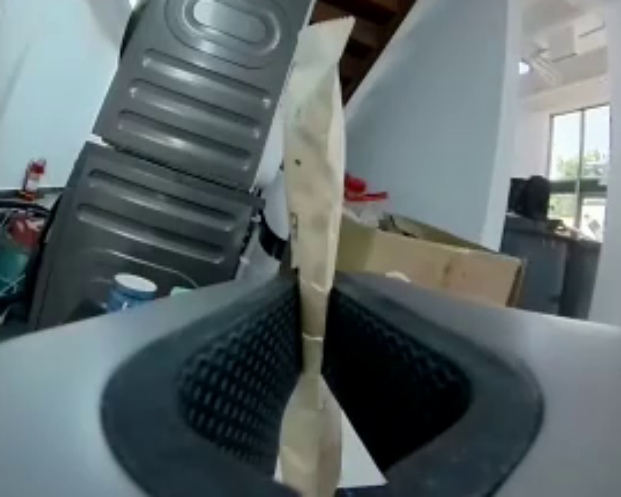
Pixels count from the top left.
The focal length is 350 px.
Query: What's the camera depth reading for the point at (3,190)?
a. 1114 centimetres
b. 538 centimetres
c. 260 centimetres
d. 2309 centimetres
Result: c
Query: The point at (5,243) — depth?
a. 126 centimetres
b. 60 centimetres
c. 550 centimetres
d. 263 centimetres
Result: a
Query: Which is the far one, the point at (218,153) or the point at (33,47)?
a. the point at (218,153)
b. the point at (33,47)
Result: b
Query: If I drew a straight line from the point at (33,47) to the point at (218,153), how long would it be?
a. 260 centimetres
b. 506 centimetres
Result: a
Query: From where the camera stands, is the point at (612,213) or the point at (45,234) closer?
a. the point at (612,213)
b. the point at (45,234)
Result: b
